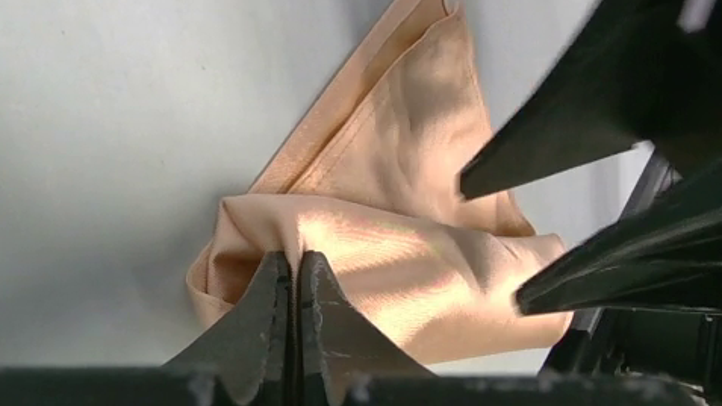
1. How much farther forward along the gripper's axis is the napkin located at (410, 229) than the fingertips?
1.6 inches in the pointing direction.
2. Does the end effector need a leftward or rightward shift to align with the napkin located at (410, 229)?
I'm going with right.
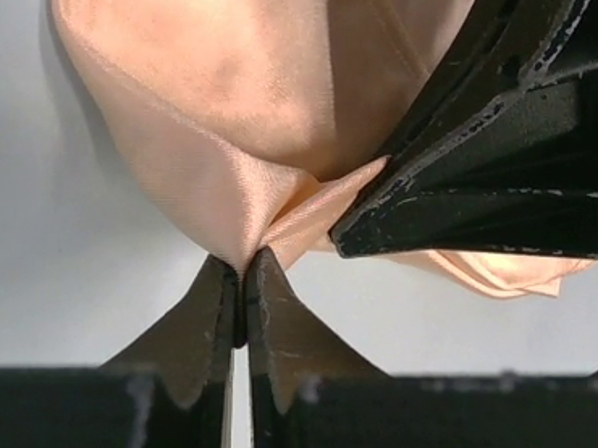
3. How much farther forward along the gripper's axis is the cloth located at (210, 18) than the fingertips?
2.3 inches in the pointing direction.
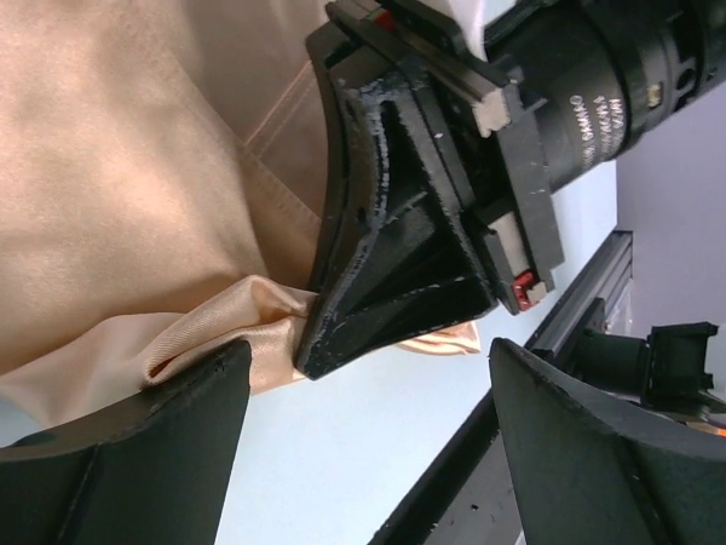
4. How much farther forward along the gripper's axis is the rail located at (467, 485) than the fingertips?
1.1 inches in the pointing direction.
